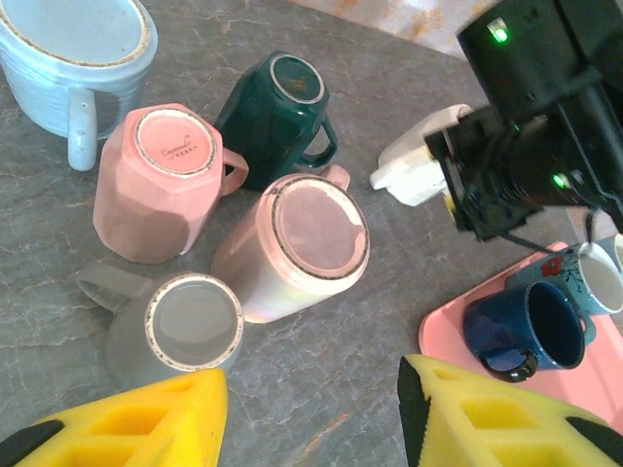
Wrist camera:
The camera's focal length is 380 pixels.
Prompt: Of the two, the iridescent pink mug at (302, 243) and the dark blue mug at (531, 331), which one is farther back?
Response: the dark blue mug

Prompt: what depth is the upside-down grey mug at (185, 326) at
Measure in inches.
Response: 7.9 in

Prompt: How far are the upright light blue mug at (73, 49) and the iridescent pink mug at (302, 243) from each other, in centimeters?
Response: 19.7 cm

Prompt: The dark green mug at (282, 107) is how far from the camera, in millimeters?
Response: 284 mm

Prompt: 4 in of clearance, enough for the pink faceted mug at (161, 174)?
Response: yes

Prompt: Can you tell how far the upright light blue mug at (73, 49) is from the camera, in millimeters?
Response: 248 mm

